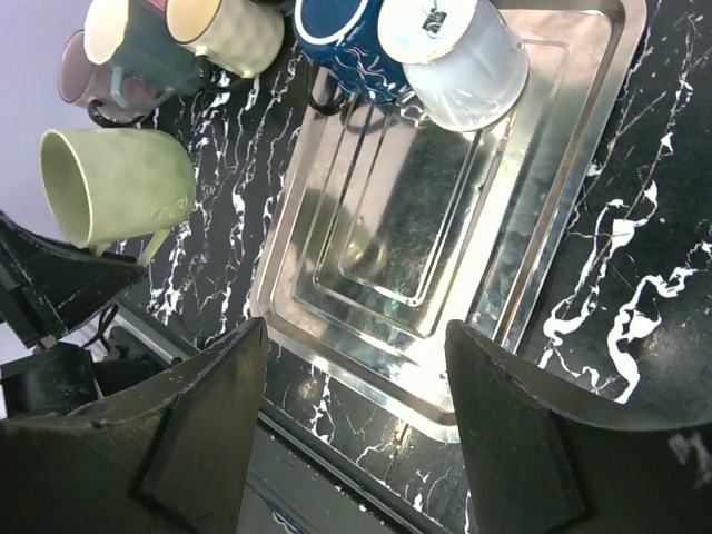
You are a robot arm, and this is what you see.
the surface at (573, 265) distance from viewpoint	30 cm
3D dist the surface at (573, 265) to the surface at (189, 513)	29 cm
range to the surface at (189, 513)	8 cm
depth to the surface at (114, 168)	31 cm
